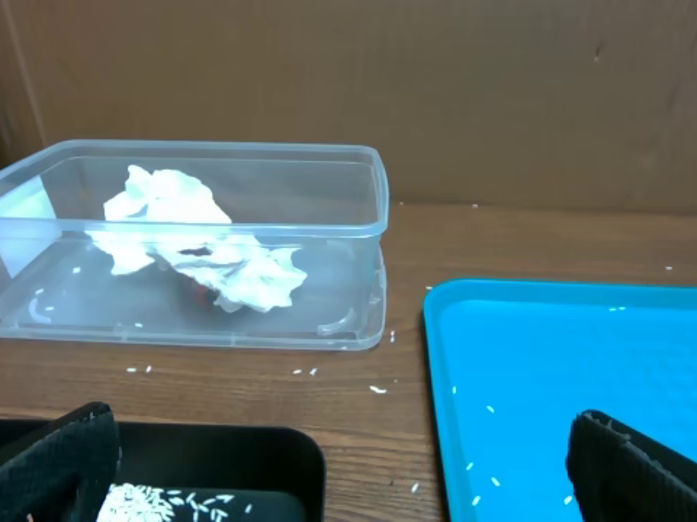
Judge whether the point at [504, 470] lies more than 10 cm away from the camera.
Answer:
yes
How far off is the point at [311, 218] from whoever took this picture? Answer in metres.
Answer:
About 0.499 m.
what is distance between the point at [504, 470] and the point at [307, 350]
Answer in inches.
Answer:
Approximately 6.4 in.
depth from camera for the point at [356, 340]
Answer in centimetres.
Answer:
Around 37.1 cm.
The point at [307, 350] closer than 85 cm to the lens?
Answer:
yes
